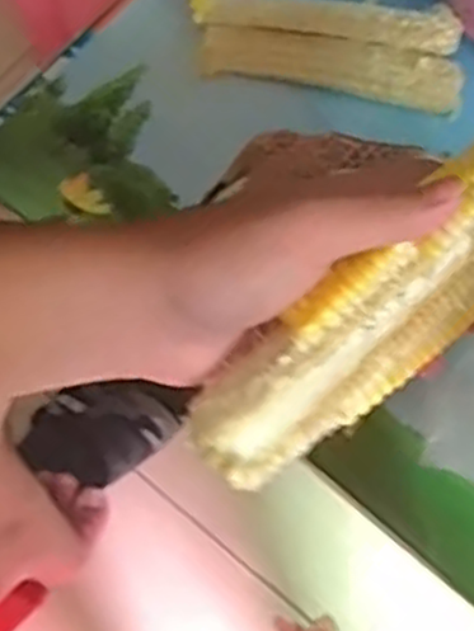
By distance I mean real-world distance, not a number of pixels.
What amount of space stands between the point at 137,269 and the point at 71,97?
0.659 feet

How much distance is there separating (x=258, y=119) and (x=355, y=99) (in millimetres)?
50

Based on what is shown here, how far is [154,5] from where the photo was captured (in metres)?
0.48

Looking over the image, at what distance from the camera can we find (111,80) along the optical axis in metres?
0.47

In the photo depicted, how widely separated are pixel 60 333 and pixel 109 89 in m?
0.20

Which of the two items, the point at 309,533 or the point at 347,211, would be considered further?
the point at 309,533

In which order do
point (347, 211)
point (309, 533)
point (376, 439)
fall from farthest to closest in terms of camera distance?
1. point (309, 533)
2. point (376, 439)
3. point (347, 211)

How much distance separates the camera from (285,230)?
0.29 metres

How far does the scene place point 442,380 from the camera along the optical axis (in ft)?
1.25

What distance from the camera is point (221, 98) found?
456 mm

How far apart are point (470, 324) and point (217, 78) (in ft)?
0.67

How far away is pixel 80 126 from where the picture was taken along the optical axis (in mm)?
463

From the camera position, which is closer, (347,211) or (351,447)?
(347,211)

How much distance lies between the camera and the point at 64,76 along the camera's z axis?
1.541 ft

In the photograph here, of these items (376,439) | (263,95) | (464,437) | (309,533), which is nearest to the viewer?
(464,437)

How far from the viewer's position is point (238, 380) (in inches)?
12.62

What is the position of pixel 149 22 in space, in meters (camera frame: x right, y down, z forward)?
(-0.047, -0.155, 0.472)

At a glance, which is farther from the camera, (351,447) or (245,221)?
(351,447)

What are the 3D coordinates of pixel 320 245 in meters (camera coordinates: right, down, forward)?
(0.027, -0.023, 0.292)

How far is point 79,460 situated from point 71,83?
46.2 cm

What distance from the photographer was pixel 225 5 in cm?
44.8

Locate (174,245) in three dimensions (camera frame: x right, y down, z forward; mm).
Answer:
(-20, -23, 301)

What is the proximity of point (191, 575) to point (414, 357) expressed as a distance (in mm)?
627
